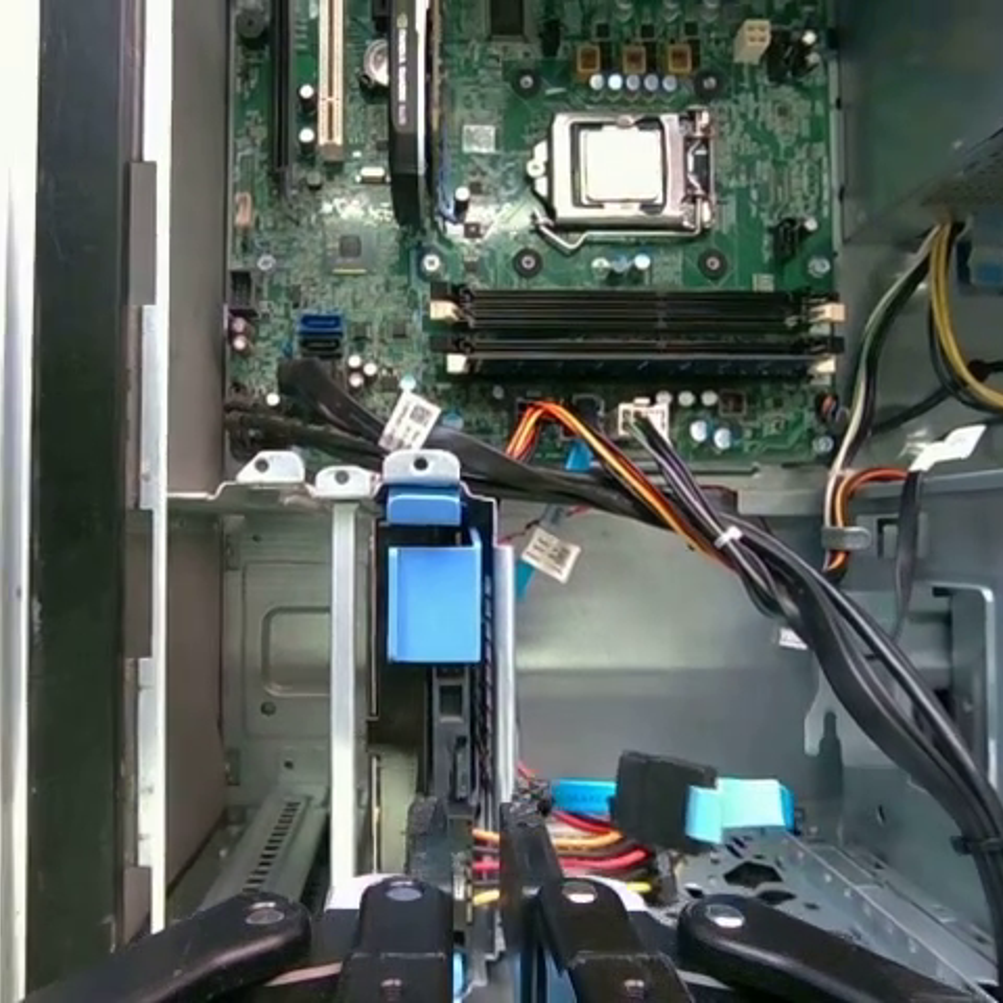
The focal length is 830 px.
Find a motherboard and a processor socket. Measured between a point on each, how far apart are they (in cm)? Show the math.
Motherboard: at (506, 203), depth ~ 33.2 cm
Processor socket: at (627, 176), depth ~ 32.9 cm
Gap across the image ~ 4.9 cm
Depth gap = 33.2 - 32.9 = 0.3 cm
Total distance = sqrt(gap across the image**2 + depth gap**2) = sqrt(4.9**2 + 0.3**2) = 4.9 cm
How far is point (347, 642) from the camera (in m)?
0.189
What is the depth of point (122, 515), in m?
0.171
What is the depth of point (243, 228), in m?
0.330
